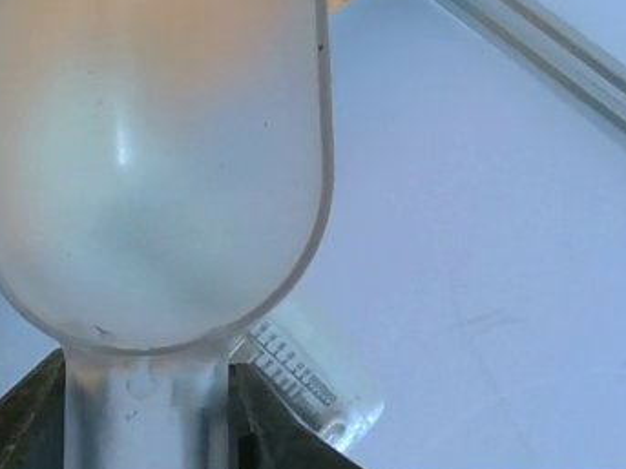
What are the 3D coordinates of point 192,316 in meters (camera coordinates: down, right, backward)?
(0.013, -0.019, -0.120)

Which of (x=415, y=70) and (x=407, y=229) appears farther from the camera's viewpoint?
(x=415, y=70)

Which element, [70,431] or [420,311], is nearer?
[70,431]

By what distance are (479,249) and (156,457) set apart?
0.446 metres

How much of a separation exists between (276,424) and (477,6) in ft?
1.855

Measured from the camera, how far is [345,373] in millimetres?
317

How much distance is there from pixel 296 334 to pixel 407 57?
341 mm

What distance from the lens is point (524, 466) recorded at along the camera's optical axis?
1.579 ft

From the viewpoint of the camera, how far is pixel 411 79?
1.941 ft

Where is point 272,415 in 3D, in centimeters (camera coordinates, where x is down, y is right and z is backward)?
(2.5, -0.6, -10.8)

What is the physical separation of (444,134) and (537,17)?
0.390ft

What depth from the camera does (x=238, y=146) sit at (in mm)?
125

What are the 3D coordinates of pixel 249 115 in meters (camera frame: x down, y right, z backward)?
(-0.019, -0.011, -0.126)

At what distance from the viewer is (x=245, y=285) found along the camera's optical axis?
0.122 metres

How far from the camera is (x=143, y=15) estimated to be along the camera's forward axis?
0.128 metres

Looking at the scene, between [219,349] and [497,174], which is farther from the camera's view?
[497,174]

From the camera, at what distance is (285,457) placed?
0.091 m

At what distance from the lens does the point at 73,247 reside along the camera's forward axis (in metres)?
0.120

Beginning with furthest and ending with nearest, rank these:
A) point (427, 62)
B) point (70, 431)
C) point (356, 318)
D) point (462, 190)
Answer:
point (427, 62) > point (462, 190) > point (356, 318) > point (70, 431)

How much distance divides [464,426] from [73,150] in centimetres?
40.6

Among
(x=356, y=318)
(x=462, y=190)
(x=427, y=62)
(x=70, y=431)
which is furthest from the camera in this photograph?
(x=427, y=62)

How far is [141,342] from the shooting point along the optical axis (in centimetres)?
11.8

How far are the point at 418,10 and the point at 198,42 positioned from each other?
521mm
